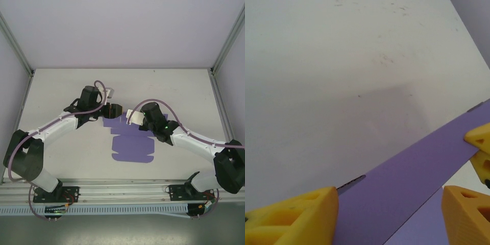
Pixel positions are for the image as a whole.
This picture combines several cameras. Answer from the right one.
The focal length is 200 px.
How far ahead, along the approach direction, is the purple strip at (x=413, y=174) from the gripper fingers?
Approximately 3.3cm.
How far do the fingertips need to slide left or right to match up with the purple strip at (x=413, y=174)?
1.5cm to the right.
